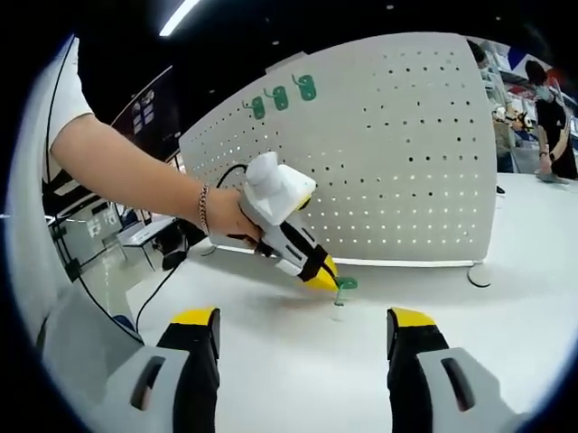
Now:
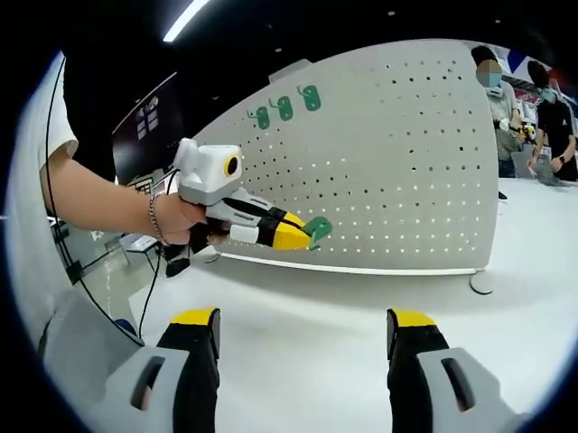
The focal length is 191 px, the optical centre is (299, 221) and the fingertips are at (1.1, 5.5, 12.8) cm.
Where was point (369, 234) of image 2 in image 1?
[366, 224]
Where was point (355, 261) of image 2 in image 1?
[351, 251]
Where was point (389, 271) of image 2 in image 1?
[386, 262]
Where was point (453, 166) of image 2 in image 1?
[451, 156]
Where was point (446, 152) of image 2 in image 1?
[443, 142]
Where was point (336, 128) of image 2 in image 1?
[332, 117]
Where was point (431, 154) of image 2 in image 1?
[428, 144]
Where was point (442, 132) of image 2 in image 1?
[439, 121]
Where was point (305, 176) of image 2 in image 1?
[301, 166]
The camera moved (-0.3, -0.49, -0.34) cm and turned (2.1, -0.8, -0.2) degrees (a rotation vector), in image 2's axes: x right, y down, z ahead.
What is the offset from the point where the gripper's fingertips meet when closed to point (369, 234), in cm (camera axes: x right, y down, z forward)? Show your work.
Match in image 1: (366, 224)
Lens distortion: small
Without the rotation = (366, 224) rotated by (-2.1, 0.8, 0.2) degrees = (369, 231)
Parallax in y = 231 - 234 = -3 px, too small to triangulate
Depth by eye: about 30.1 cm
Right of the camera: about 11.6 cm
Down from the camera: about 2.2 cm
Offset = (right, down, depth) - fingertips = (11.6, 2.2, 30.1) - (1.1, 5.5, 12.8) = (10.5, -3.3, 17.3) cm
Would the fingertips close on that exact spot? no
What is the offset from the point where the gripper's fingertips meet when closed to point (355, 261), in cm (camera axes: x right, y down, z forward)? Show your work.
Match in image 1: (351, 251)
Lens distortion: small
Without the rotation = (351, 251) rotated by (-2.1, 0.8, 0.2) degrees = (354, 259)
Parallax in y = 259 - 261 = -2 px, too small to triangulate
Depth by eye: about 33.6 cm
Right of the camera: about 10.2 cm
Down from the camera: about 7.4 cm
Offset = (right, down, depth) - fingertips = (10.2, 7.4, 33.6) - (1.1, 5.5, 12.8) = (9.1, 1.9, 20.8) cm
Would the fingertips close on that exact spot? no
